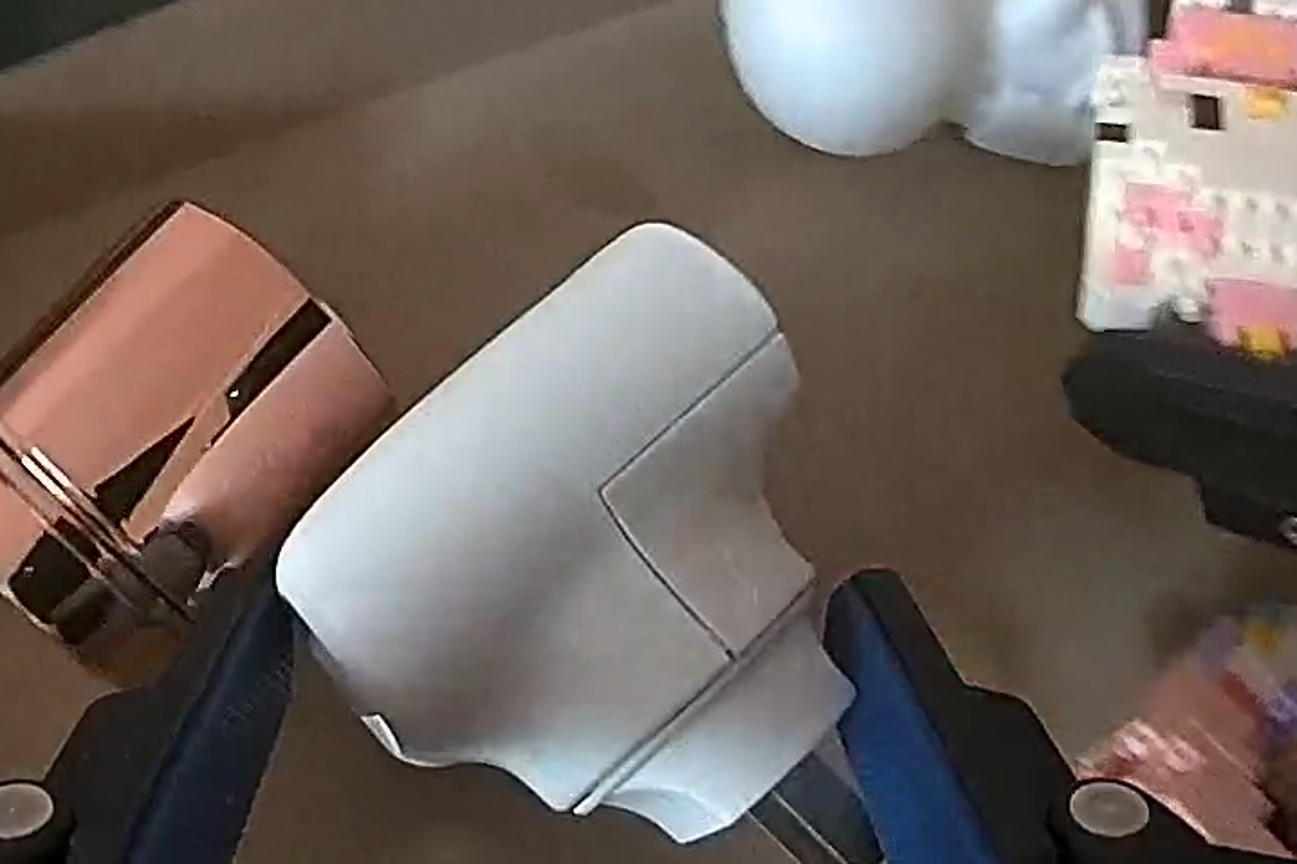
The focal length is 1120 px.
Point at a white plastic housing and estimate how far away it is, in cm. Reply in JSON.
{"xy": [554, 581], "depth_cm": 9.9}
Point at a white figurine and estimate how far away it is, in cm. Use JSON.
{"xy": [875, 27], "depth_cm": 15.3}
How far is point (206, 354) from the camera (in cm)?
12.9
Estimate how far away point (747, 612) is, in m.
0.10
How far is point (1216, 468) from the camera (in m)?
0.10
